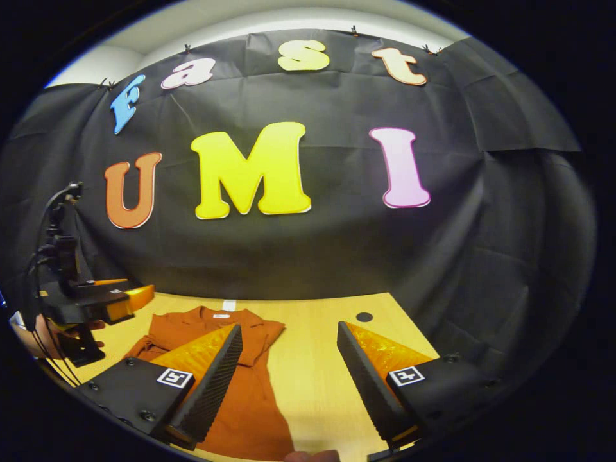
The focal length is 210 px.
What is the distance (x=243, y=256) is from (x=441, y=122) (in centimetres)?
94.5

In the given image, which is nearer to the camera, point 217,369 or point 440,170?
point 217,369

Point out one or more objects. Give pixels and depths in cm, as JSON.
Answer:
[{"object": "wooden table", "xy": [321, 366], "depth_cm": 38.4}]

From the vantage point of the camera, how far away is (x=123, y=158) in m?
0.516

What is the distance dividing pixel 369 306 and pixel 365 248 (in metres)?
0.232

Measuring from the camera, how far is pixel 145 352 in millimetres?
316

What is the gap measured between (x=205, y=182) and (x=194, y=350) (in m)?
0.591

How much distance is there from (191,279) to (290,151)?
0.616 meters

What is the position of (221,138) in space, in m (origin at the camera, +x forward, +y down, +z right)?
(0.549, -0.334, -0.267)

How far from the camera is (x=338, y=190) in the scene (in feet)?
1.952

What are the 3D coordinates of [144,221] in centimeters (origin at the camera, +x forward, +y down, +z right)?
(56.7, -4.6, -58.2)

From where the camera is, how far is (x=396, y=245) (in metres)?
0.661

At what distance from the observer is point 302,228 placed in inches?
23.71

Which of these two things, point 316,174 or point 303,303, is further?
point 303,303

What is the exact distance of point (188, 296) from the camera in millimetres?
699

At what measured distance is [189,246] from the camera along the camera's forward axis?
0.602 meters

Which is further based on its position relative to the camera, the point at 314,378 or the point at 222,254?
the point at 222,254

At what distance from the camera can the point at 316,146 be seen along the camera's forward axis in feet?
1.885
